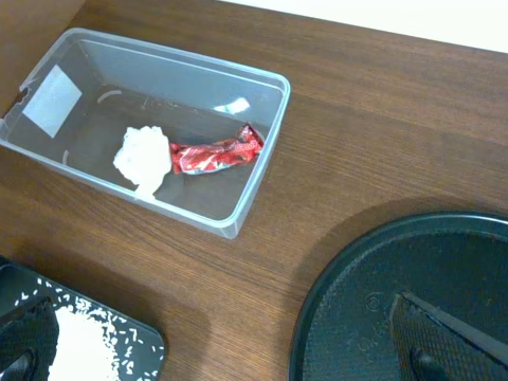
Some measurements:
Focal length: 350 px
Compared with the jaws, is the red wrapper on the left or the right?
Answer:
left
Going 20 centimetres along the direction the fingers point: short of the red wrapper still? Return a boolean.
Answer:
true
How far is the white tissue laterally from where the fingertips are?
Answer:
left: 10.9 centimetres
If we only count the gripper's forward direction, how far is the white tissue from the fingertips?
Answer:
34.4 centimetres
